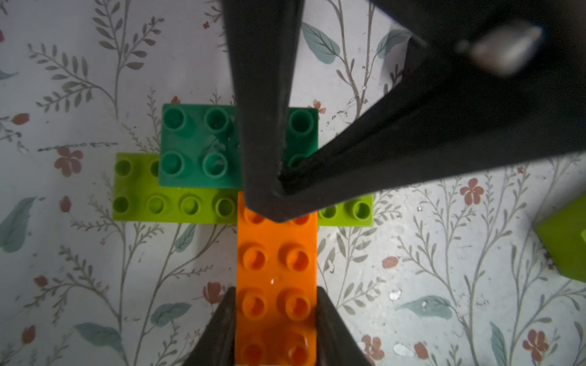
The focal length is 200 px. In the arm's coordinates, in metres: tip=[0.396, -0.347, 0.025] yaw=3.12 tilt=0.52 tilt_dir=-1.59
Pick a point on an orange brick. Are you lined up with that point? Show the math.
Orange brick: pixel (275, 268)
Going straight down, the gripper lands at: (279, 296)
Gap right in the image: about -0.001 m
Gap up in the image: about 0.018 m
Image right, in the arm's axes = (cos(yaw), sin(yaw)) = (cos(3.12), sin(3.12)) = (-1.000, 0.022)
Image up, in the arm's axes = (-sin(yaw), cos(yaw)) = (-0.022, -1.000)
Move = gap right * image right + gap up * image up = -0.001 * (-1.000, 0.022) + 0.018 * (-0.022, -1.000) = (0.001, -0.018) m
Target = tip + move = (0.396, -0.347) + (0.001, -0.018) = (0.397, -0.365) m
Distance to move = sqrt(0.001^2 + (-0.018)^2) = 0.018 m
Lined up (within 0.02 m)? 0.018 < 0.02, so yes
